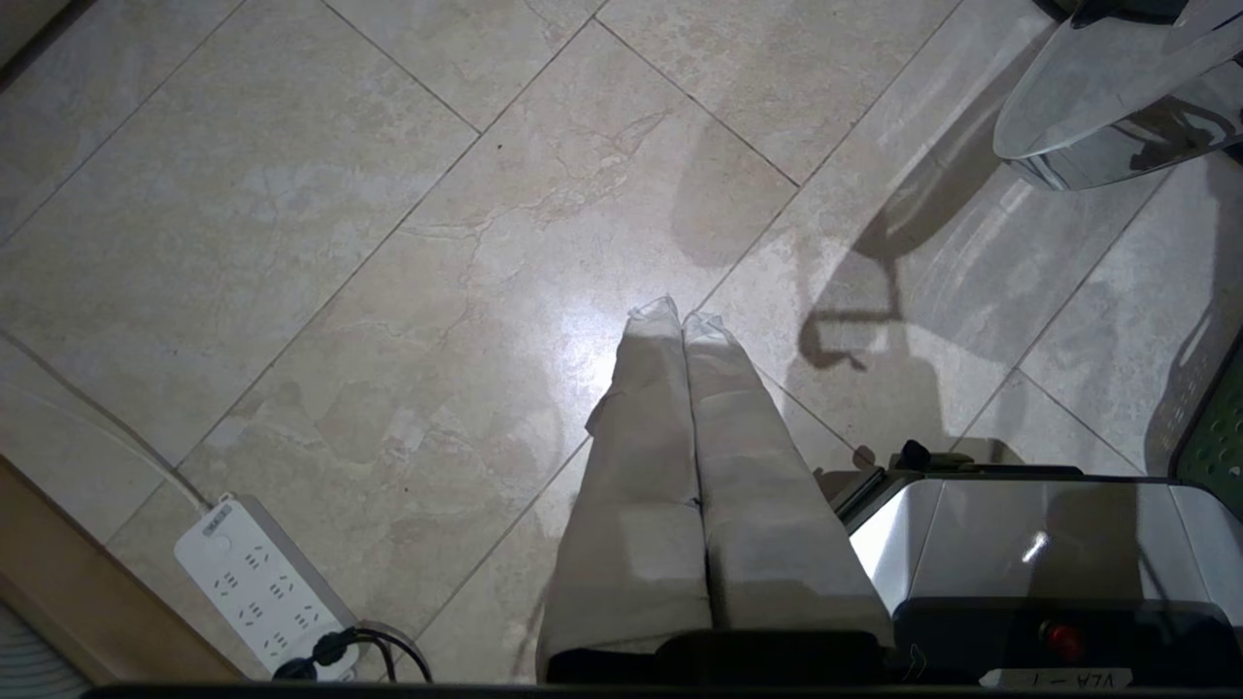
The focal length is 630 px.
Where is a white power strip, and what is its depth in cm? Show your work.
Location: (244, 561)
Edges: (205, 516), (313, 646)
Size in pixels = √((313 − 205)² + (646 − 516)²) = 169 px
Real size ≈ 19.0 cm
Depth = focal length × real size / size in pixels = 630 × 19.0 / 169 = 70.8 cm
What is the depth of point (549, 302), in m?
0.747
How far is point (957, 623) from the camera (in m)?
0.479
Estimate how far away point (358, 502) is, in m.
0.725
